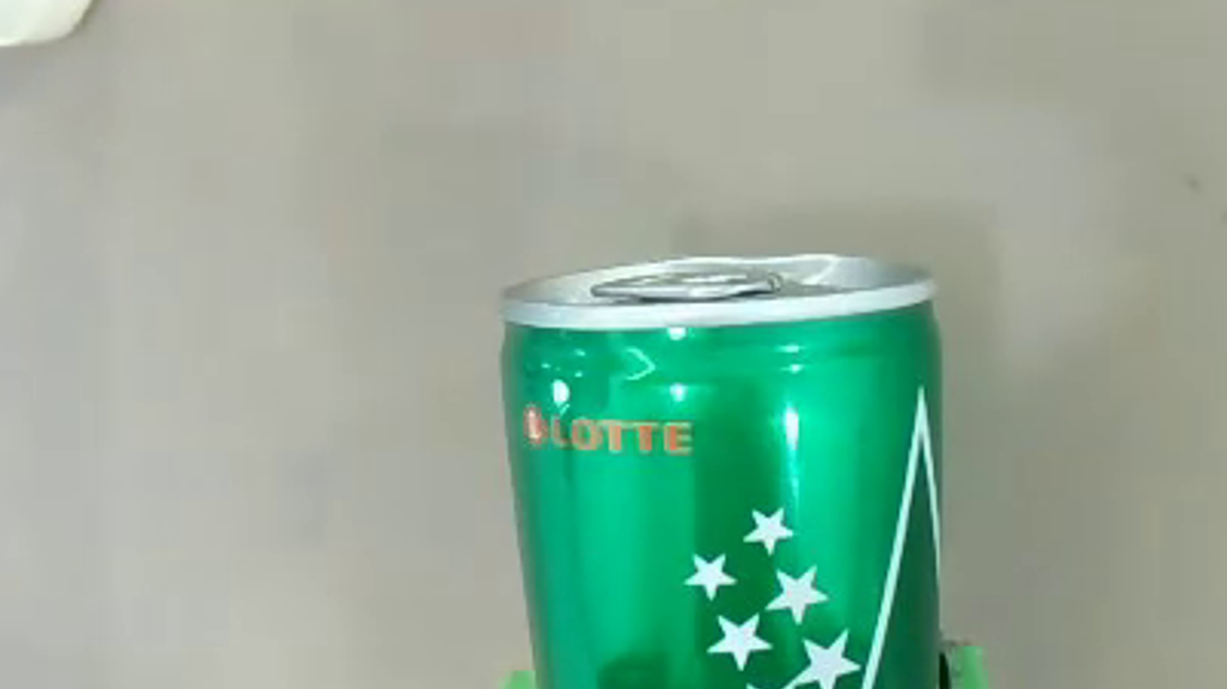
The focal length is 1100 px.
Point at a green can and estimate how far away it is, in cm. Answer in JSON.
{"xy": [723, 417], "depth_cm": 10.6}
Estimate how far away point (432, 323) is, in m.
0.194
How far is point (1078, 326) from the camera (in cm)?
16.9
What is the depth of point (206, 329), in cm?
20.7
